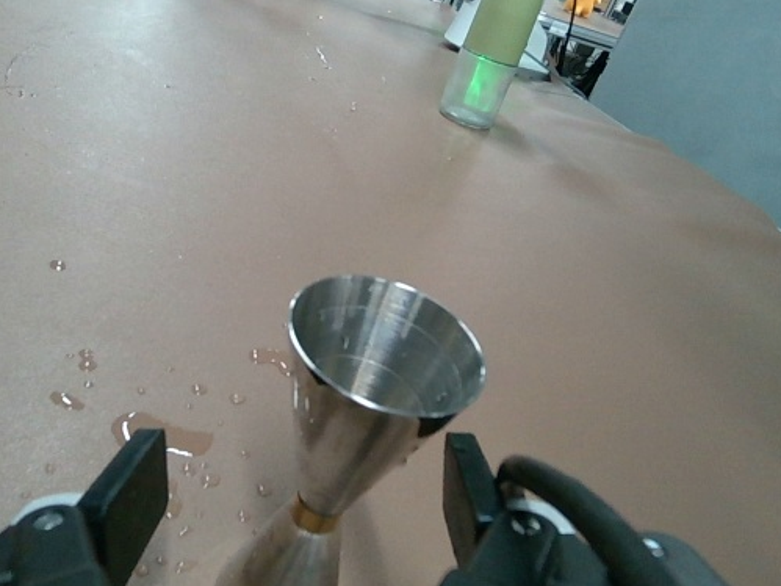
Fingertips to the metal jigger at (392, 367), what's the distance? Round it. 4 cm
